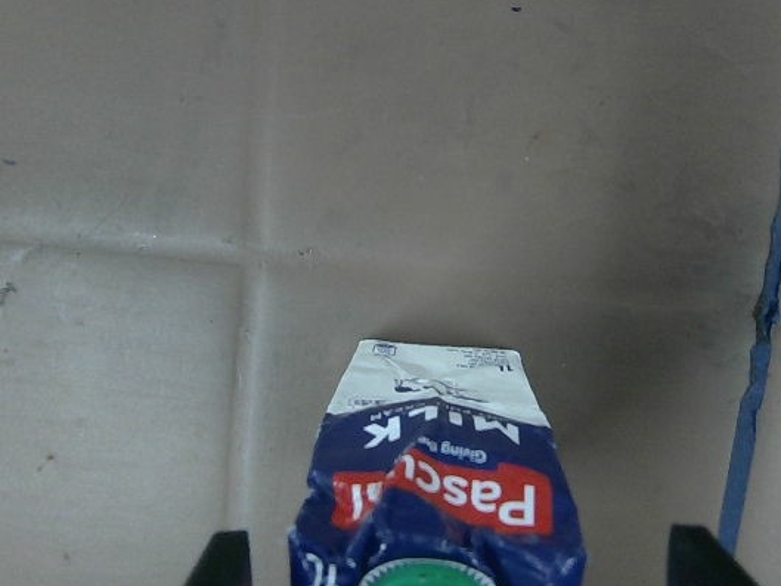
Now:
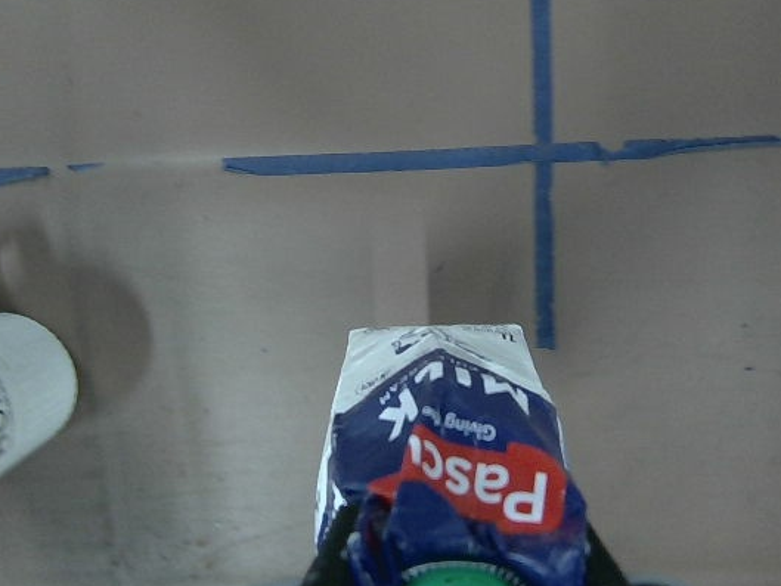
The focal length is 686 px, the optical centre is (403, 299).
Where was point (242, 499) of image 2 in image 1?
out of view
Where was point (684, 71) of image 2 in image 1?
out of view
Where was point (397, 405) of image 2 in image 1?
moved
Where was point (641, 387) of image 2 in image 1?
[384, 14]
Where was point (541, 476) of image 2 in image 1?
moved
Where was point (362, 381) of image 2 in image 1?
moved
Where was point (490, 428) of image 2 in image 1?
moved
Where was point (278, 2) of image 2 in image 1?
out of view
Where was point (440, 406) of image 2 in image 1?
moved
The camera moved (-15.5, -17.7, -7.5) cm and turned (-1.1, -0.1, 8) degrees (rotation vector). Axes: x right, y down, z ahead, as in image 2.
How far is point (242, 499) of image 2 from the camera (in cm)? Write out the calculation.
Match in image 1: out of view, so can't triangulate
Estimated depth ≈ 38.9 cm
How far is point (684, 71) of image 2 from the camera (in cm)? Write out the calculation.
Match in image 1: out of view, so can't triangulate
Estimated depth ≈ 34.7 cm
